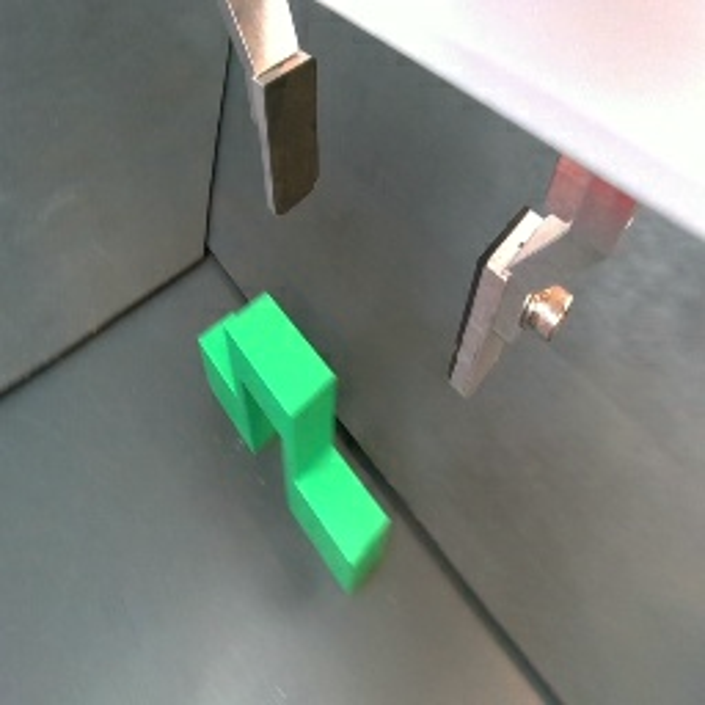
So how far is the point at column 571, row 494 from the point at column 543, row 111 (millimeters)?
~222 millimeters
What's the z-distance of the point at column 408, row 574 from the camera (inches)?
~11.1 inches
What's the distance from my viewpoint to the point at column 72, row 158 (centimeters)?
~34.0 centimeters
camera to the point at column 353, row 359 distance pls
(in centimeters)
~31.9 centimeters
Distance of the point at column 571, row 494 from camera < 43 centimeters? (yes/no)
yes
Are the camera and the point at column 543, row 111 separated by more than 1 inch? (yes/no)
yes
